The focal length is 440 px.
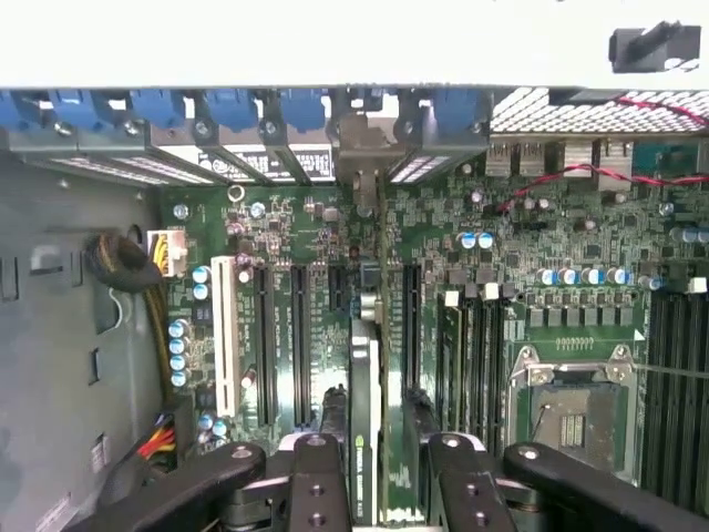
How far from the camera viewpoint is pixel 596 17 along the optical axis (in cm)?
8.9

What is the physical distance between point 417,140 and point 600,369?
196 mm

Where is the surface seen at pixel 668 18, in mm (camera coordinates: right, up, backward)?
(65, 52, -90)

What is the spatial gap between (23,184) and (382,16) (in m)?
0.132

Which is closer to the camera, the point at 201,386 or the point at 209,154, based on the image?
the point at 209,154

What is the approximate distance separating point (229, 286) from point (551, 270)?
6.81 inches

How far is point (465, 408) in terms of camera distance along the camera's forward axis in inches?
9.84

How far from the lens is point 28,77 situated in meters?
0.087

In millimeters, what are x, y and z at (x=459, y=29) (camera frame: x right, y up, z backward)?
(21, 49, -88)

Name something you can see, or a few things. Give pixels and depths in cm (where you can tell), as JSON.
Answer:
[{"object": "green motherboard", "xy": [442, 234], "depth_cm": 24.2}, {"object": "CPU socket", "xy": [576, 410], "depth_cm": 25.1}, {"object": "gpu", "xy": [363, 433]}]

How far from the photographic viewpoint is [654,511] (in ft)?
0.252

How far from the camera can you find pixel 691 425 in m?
0.254

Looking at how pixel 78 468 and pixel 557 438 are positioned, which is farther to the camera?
pixel 557 438

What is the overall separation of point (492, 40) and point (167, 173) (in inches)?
5.73

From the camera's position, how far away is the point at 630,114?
0.166 metres

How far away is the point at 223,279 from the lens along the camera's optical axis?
0.230 meters

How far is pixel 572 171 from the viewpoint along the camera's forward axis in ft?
0.696

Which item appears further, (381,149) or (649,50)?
(381,149)
